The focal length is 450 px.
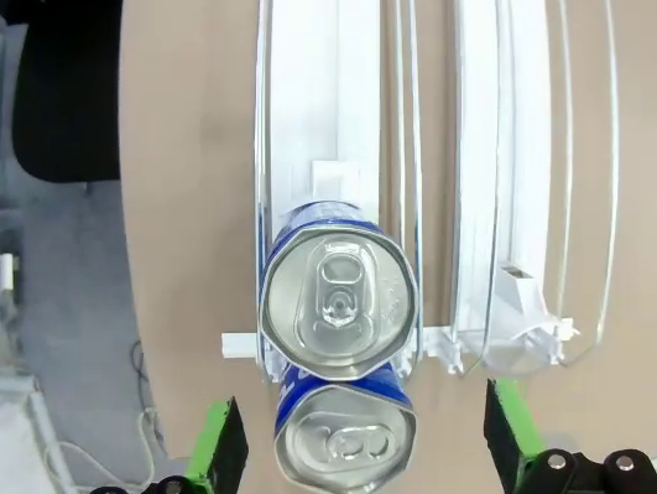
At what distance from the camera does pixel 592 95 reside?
0.883 feet

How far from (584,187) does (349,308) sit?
233 mm

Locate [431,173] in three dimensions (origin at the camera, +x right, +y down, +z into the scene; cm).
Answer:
(6.4, -4.6, 27.3)

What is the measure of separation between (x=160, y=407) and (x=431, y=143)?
0.260 meters

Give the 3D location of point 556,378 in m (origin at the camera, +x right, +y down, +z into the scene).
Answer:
(0.176, 0.100, 0.305)

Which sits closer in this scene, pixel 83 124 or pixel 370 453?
pixel 370 453

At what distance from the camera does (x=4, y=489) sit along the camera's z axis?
0.980 meters

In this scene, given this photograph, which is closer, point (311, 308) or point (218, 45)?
point (311, 308)

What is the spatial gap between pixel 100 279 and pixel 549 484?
1.314 metres

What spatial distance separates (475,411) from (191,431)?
212 millimetres

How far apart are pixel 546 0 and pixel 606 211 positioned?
159mm

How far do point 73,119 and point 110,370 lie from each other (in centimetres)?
81.7

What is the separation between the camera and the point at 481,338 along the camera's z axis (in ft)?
0.914

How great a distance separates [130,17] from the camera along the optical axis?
24.9cm

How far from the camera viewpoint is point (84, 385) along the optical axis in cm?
123.7

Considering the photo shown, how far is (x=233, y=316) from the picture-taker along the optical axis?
284mm

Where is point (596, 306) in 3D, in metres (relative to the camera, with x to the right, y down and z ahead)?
(0.204, 0.043, 0.296)

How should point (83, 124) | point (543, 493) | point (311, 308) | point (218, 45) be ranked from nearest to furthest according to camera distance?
1. point (543, 493)
2. point (311, 308)
3. point (218, 45)
4. point (83, 124)

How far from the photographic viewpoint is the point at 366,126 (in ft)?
0.863

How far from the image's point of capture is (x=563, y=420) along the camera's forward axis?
31.2cm

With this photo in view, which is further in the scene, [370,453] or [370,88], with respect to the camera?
[370,88]

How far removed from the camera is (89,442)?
127.2 cm

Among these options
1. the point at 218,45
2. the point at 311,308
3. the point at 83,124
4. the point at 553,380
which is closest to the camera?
the point at 311,308
